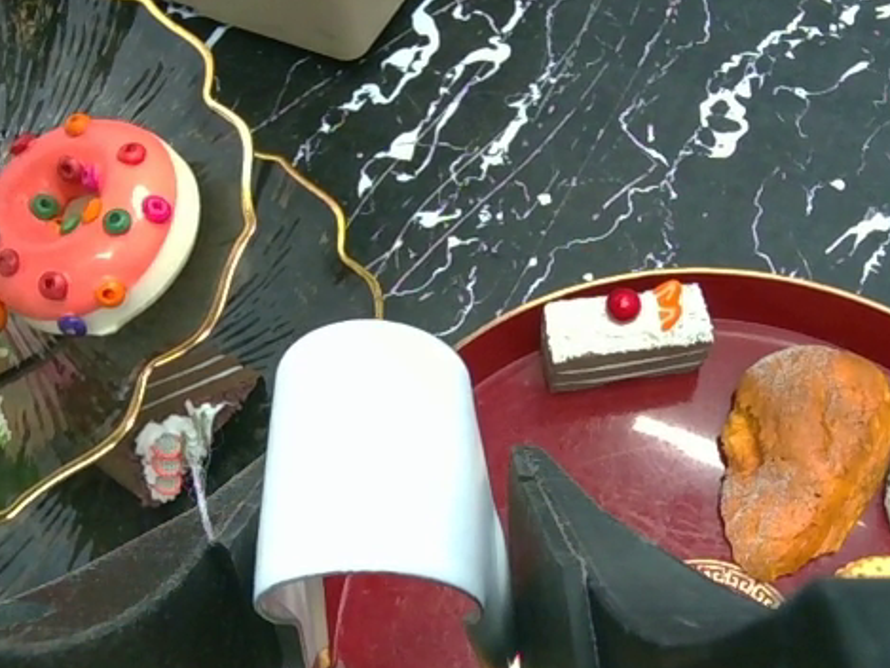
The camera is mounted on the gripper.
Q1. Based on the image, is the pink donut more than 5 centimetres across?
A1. Yep.

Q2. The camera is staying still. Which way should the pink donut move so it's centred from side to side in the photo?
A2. Right.

